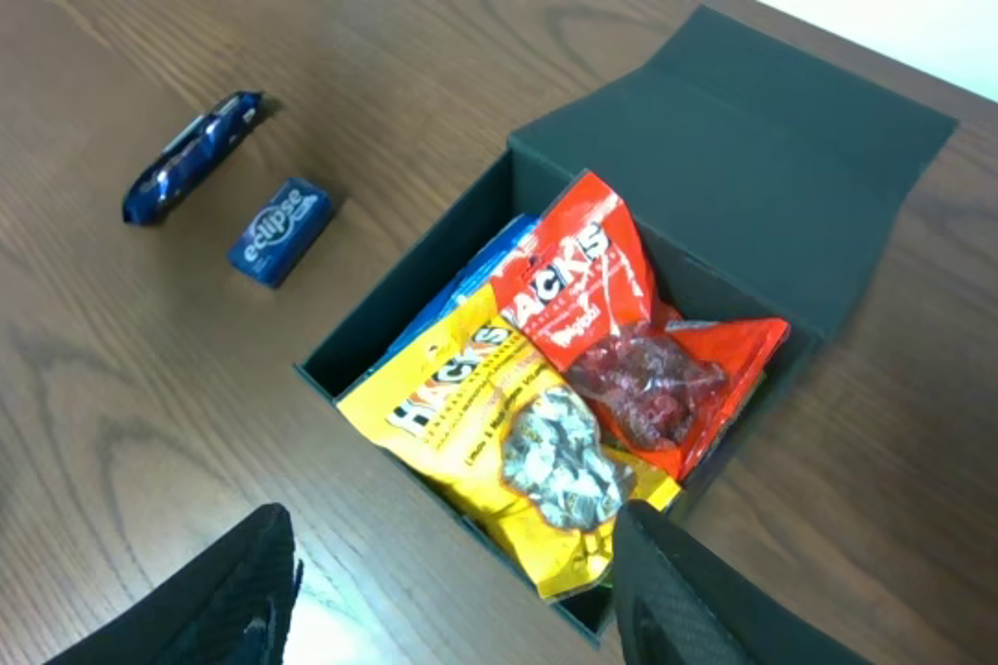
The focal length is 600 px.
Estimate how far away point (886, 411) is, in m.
0.35
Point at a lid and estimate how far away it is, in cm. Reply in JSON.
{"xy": [760, 154], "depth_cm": 41.6}
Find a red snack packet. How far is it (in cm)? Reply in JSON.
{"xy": [666, 372], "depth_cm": 31.0}
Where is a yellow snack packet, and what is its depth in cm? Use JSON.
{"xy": [470, 407], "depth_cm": 29.9}
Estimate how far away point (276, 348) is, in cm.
41.5
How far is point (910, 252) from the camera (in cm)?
38.2
